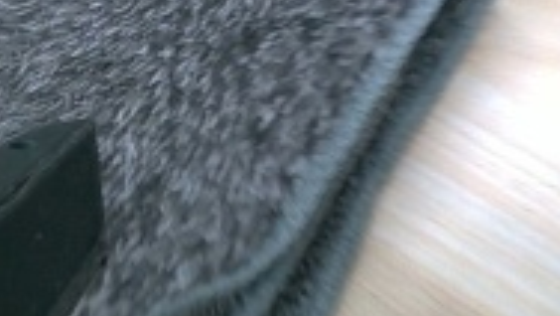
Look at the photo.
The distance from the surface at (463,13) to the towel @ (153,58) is 3.0 inches.
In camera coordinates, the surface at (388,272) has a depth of 5.5 inches.
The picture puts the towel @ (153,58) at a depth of 5.8 inches.
